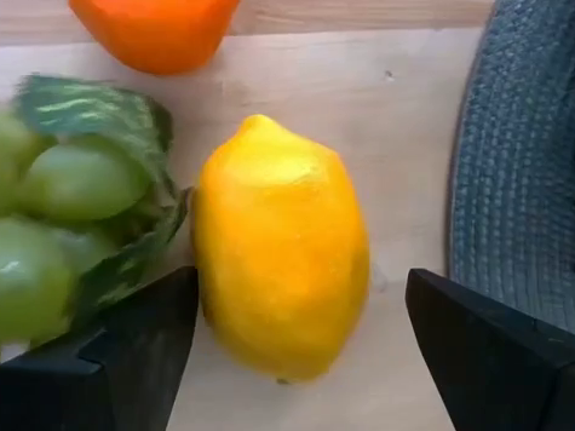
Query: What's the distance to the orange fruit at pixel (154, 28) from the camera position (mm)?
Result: 89 mm or so.
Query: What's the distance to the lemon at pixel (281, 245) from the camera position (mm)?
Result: 85 mm or so.
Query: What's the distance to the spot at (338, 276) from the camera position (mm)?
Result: 88 mm or so.
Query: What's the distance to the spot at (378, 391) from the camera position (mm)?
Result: 142 mm or so.
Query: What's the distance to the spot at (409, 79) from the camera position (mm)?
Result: 138 mm or so.
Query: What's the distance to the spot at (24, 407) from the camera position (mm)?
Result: 41 mm or so.
